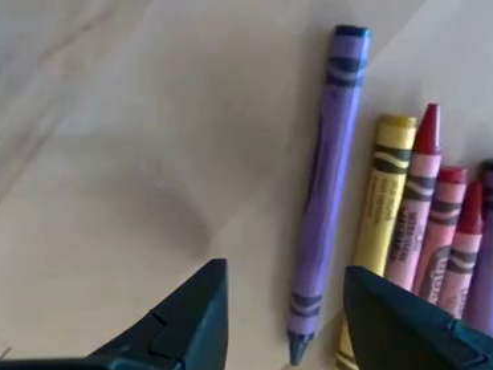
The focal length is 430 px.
Whats the length of the purple crayon @ (350, 41)
9.2 cm
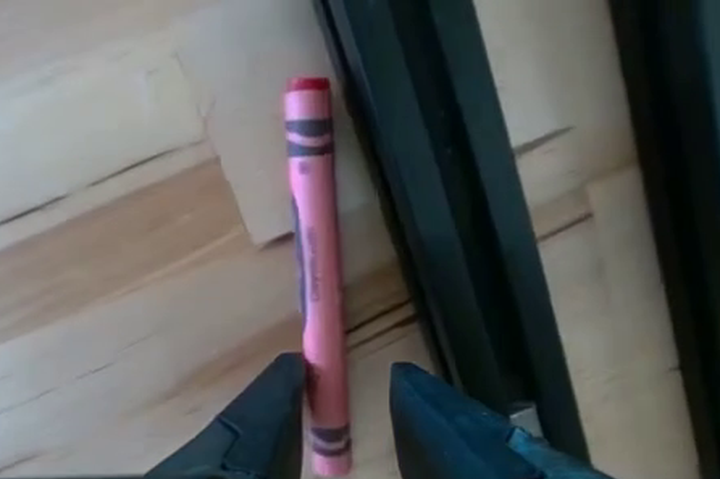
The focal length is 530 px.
Whats the length of the red-pink crayon
8.0 cm
